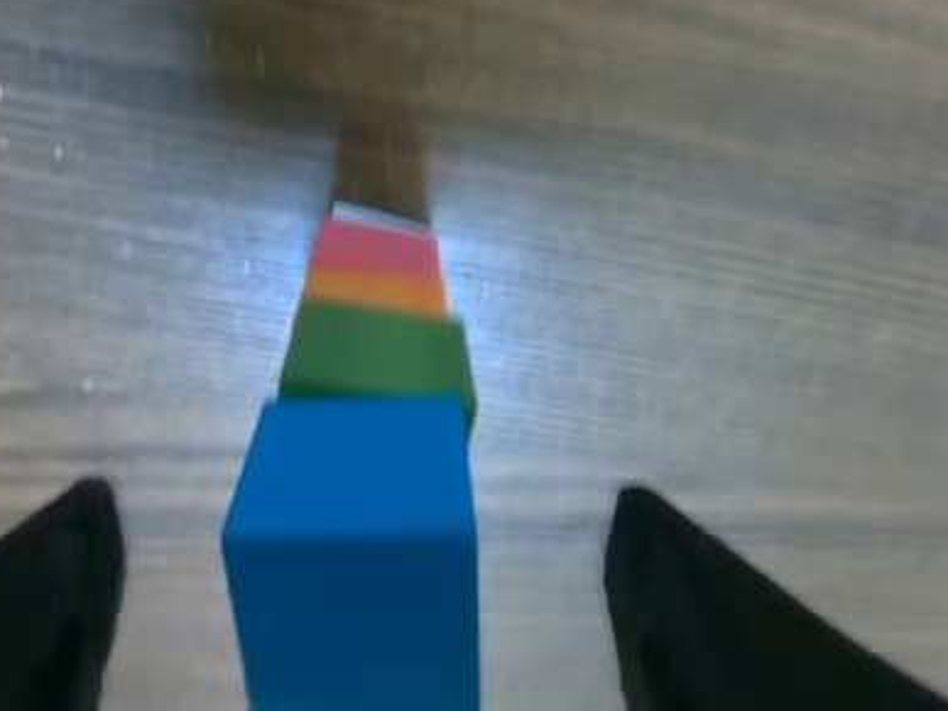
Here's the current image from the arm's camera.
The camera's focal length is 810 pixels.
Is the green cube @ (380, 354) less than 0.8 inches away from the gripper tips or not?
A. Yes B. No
B
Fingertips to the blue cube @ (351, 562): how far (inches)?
0.4 inches
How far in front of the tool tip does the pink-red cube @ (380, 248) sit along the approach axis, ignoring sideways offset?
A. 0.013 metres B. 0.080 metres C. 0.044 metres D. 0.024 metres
B
